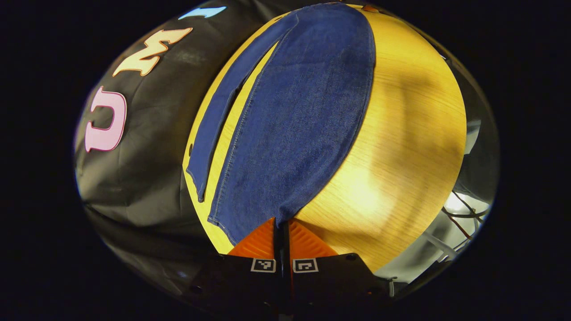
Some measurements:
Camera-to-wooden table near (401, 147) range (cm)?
It's roughly 8.3cm from the lens.
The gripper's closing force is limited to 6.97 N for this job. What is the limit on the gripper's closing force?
6.97 N
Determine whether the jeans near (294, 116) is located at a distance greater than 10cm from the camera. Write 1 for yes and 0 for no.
1
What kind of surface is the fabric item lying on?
It is lying on a yellowish, wood-grained surface that looks like a tabletop.
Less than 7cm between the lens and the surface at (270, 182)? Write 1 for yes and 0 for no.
0
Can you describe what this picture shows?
A wide-angle view shows a gripper with orange fingers at a piece of blue denim clothing on a yellowish wooden surface, with colorful letters on dark material to the left.
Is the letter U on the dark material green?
No, the letter U is pink.
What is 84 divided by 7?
It is 12.
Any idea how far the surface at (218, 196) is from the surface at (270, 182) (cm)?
That's roughly 15.2cm.
